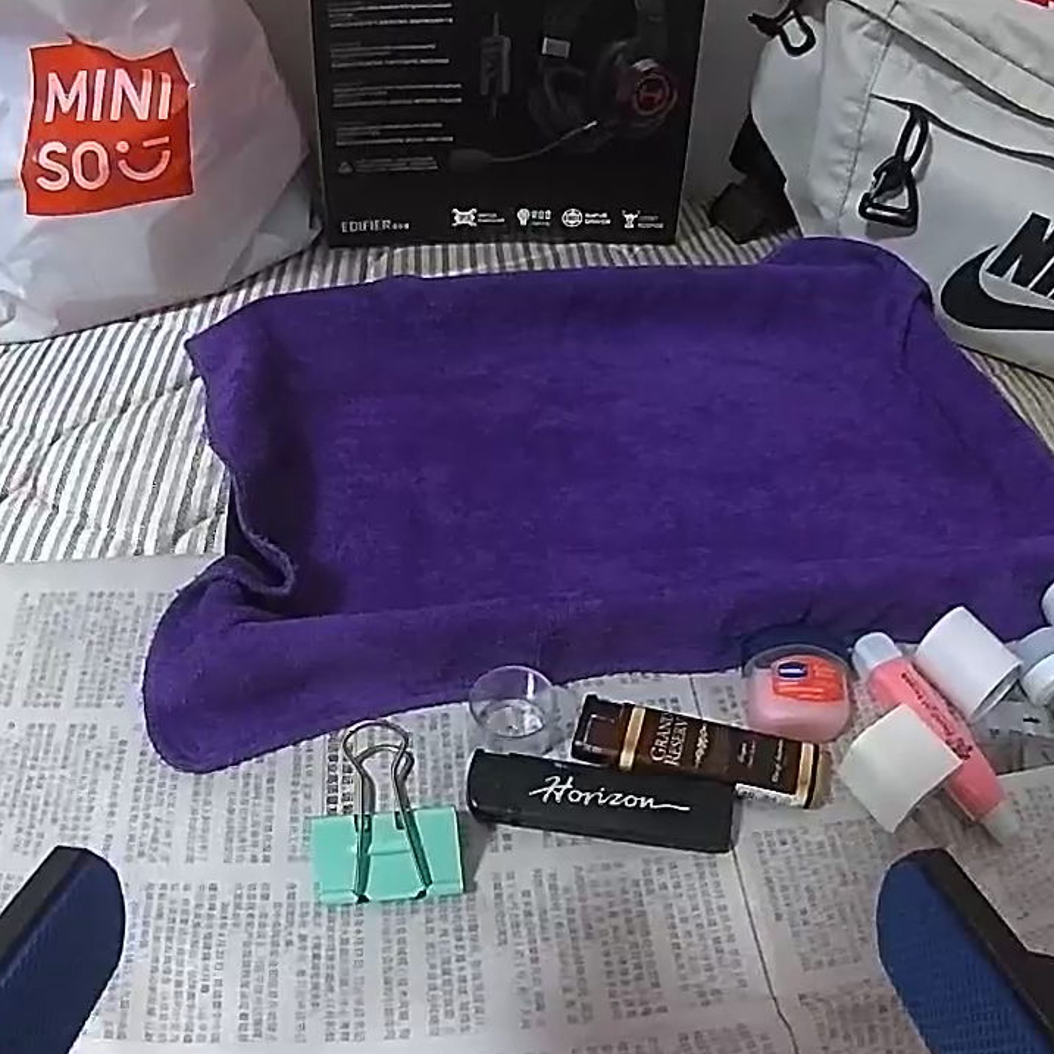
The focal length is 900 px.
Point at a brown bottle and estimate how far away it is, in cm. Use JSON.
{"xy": [700, 748], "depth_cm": 27.2}
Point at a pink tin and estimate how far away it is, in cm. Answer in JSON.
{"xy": [796, 688], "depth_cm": 27.6}
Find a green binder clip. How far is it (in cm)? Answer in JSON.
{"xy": [385, 853], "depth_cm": 24.5}
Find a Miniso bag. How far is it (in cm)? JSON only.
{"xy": [75, 75], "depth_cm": 33.6}
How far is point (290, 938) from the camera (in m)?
0.237
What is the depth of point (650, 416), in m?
0.391
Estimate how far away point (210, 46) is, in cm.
33.6
